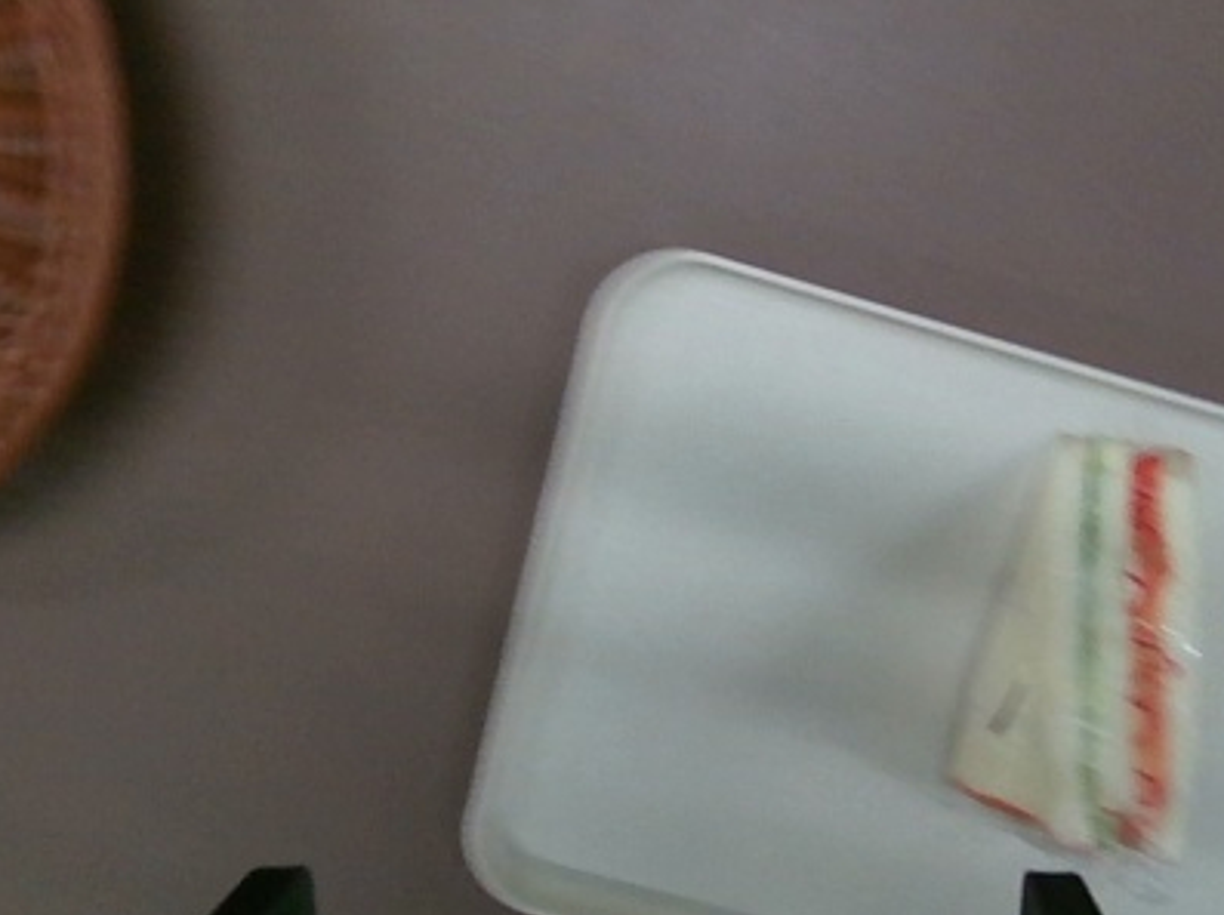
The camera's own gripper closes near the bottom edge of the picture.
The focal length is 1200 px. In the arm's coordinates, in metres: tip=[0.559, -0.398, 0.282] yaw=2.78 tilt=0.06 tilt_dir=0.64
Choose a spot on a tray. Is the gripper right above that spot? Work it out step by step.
Tray: at (790, 479)
Going straight down, the gripper lands at: (753, 482)
Offset right in the image ≈ 0.014 m
Offset up in the image ≈ 0.001 m
Image right, in the arm's axes = (cos(yaw), sin(yaw)) = (cos(2.78), sin(2.78)) = (-0.935, 0.354)
Image up, in the arm's axes = (-sin(yaw), cos(yaw)) = (-0.354, -0.935)
Move = offset right * image right + offset up * image up = 0.014 * (-0.935, 0.354) + 0.001 * (-0.354, -0.935) = (-0.013, 0.004) m
New position = tip + move = (0.559, -0.398) + (-0.013, 0.004) = (0.546, -0.394) m
Distance to move = sqrt((-0.013)^2 + 0.004^2) = 0.014 m
Lined up (within 0.02 m)? 0.014 < 0.02, so yes
